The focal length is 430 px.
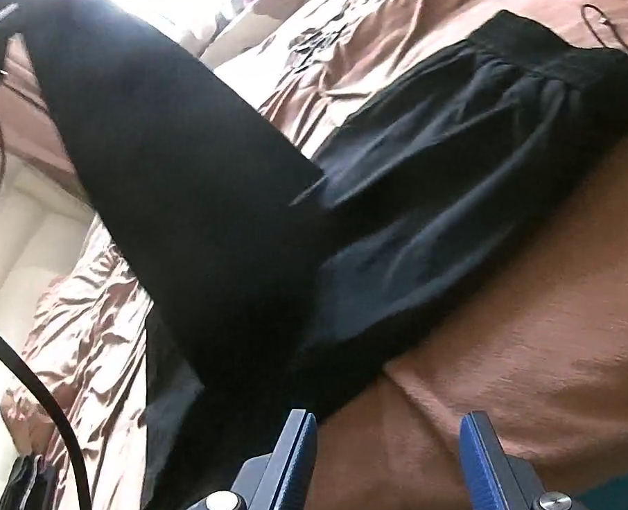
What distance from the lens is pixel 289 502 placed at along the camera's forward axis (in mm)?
80

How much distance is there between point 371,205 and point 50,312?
1258 millimetres

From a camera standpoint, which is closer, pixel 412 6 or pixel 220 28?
pixel 412 6

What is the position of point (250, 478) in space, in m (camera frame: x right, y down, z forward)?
(-0.015, 0.048, 0.086)

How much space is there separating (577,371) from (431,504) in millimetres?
83

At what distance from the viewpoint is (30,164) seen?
1670mm

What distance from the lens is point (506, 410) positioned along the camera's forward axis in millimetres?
154

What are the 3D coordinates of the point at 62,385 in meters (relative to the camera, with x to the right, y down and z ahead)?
(-0.634, 0.290, 0.906)

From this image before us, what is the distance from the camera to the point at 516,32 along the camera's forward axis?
0.272 metres

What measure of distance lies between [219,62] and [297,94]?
1.070 meters

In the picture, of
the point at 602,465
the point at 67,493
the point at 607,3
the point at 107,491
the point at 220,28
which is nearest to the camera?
the point at 602,465

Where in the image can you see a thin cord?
(604, 28)

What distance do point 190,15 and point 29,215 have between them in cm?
110.5

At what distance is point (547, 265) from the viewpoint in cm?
17.8

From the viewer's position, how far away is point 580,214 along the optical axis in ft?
0.590

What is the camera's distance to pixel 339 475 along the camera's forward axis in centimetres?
18.9

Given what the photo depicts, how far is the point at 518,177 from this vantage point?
0.197 metres

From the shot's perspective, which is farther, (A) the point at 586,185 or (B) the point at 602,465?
(A) the point at 586,185
